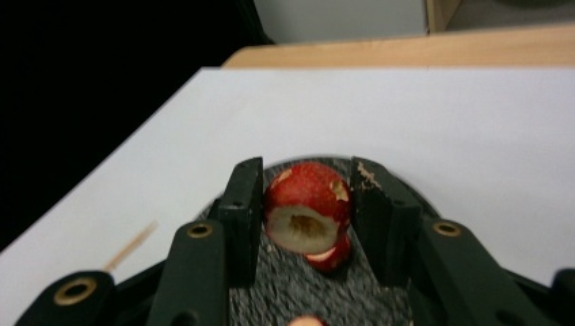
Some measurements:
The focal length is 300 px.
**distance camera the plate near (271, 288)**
7.8 in

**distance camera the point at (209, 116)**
16.6 in

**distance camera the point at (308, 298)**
7.3 in

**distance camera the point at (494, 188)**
7.5 in

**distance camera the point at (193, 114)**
17.4 in

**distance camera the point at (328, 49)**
17.1 in

